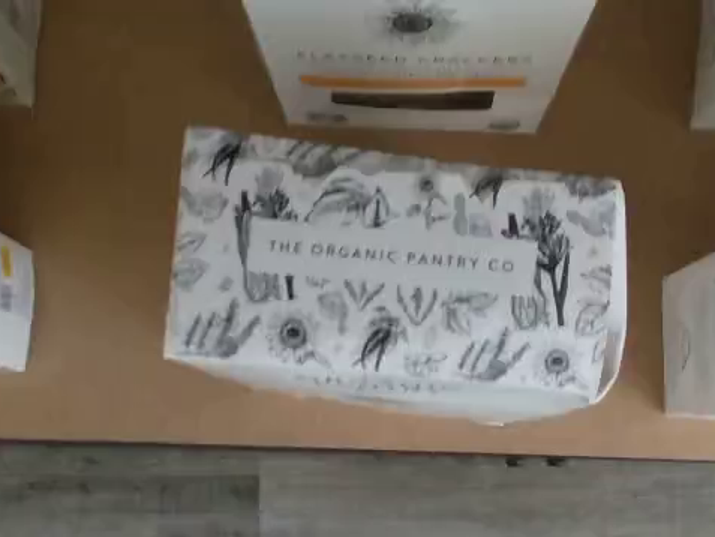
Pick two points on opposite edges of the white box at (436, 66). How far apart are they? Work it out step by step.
Real size ≈ 11.7 cm
Opposite edges: (269, 66), (565, 66)
Size in the image = 565 - 269 = 296 px
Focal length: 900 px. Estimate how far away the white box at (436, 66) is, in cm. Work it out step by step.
Distance from the camera = focal length * real size / size in the image = 900 * 11.7 / 296 = 35.6 cm
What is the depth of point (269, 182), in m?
0.242
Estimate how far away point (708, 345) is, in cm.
36.4
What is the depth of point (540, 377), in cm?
24.1
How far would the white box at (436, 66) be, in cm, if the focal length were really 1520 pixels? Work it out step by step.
Distance from the camera = focal length * real size / size in the image = 1520 * 11.7 / 296 = 60.1 cm
